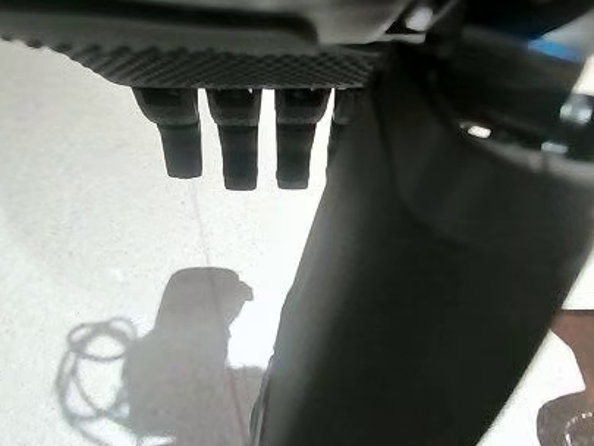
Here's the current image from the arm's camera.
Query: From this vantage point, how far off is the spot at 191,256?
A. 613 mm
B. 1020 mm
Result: A. 613 mm
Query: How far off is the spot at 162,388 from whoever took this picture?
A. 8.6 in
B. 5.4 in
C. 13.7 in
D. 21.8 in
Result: D. 21.8 in
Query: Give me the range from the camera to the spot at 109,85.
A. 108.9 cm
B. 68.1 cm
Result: B. 68.1 cm
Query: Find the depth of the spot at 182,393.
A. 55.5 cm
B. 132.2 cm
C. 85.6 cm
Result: A. 55.5 cm
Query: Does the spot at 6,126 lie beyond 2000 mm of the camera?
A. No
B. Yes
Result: A. No
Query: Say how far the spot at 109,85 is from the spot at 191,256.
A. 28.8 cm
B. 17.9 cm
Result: A. 28.8 cm
